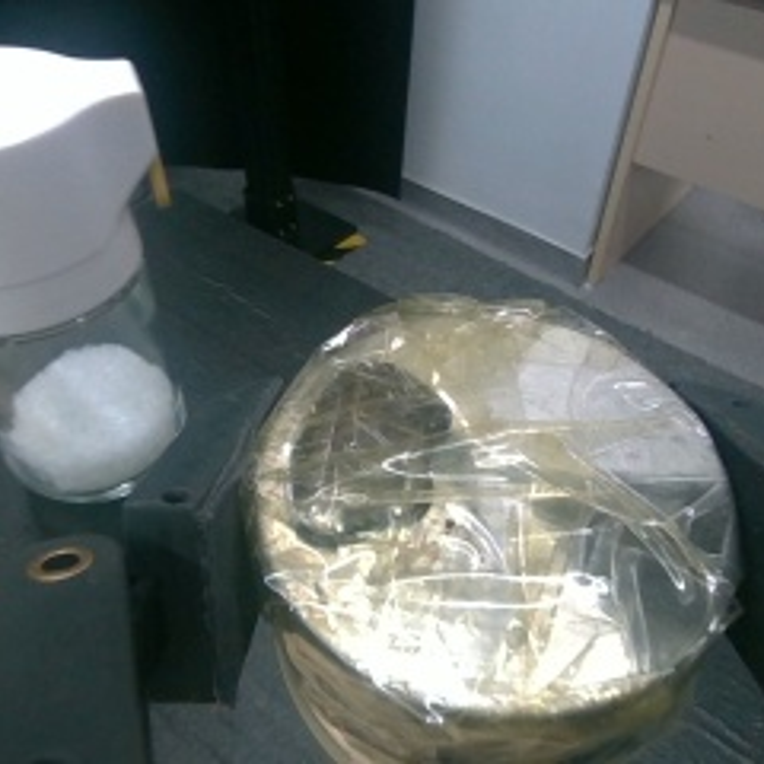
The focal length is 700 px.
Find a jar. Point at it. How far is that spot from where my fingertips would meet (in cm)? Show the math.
Where the fingertips would meet: at (468, 423), depth ≈ 11.2 cm
Jar: at (498, 510), depth ≈ 8.0 cm
Forward = object depth - fingertip depth = 8.0 - 11.2 = -3.2 cm
Right of the fingertips ≈ 0.1 cm
Down from the fingertips ≈ 0.8 cm
Straight-line distance = sqrt(forward^2 + right^2 + down^2) = sqrt((-3.2)^2 + 0.1^2 + 0.8^2) = 3.3 cm
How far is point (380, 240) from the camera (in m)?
1.864
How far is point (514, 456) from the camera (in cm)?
8.4
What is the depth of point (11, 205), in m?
0.168
